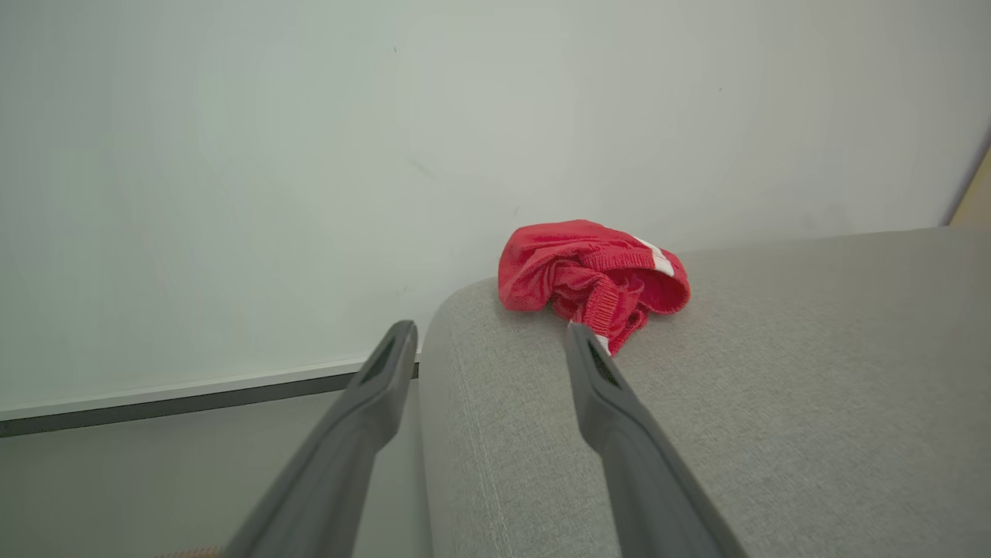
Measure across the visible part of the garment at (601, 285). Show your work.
Physical size ~ 16.3 cm
Edge pixels: (506, 244), (665, 313)
Size in pixels = sqrt((665 - 506)**2 + (313 - 244)**2) = 173 px
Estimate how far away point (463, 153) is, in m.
0.611
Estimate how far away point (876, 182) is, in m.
0.820
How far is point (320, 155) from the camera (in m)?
0.564
